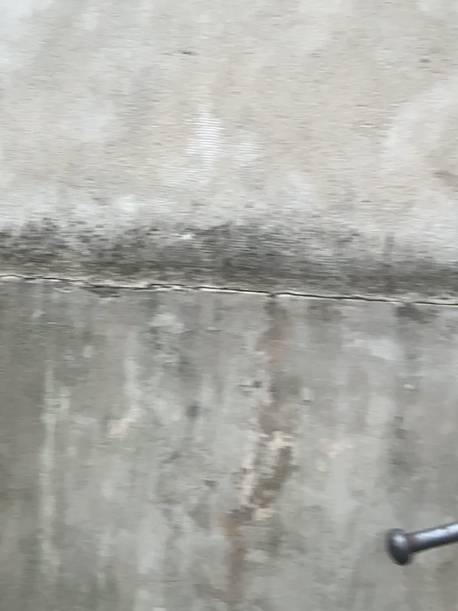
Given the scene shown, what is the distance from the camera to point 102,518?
4.83ft

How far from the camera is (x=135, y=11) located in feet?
4.76

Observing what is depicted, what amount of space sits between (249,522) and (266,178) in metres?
0.58

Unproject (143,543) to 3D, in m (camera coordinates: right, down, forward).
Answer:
(-0.14, 0.40, 1.48)

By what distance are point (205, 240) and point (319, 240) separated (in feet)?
0.63

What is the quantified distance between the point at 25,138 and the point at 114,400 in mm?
470

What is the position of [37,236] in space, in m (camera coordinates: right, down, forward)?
(-0.32, -0.12, 1.45)

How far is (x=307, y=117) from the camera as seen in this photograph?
147 cm

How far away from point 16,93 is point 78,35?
0.47ft

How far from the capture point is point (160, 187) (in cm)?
147

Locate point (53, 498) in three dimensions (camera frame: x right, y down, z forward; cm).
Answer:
(-30, 32, 147)

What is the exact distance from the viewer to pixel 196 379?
1461 millimetres

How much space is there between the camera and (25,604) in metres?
1.48

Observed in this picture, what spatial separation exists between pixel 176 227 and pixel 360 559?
0.64 m

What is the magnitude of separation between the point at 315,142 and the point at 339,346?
1.14ft

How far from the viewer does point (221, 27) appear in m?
1.46

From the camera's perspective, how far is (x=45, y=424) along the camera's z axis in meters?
1.46

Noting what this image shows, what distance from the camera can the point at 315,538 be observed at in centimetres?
149
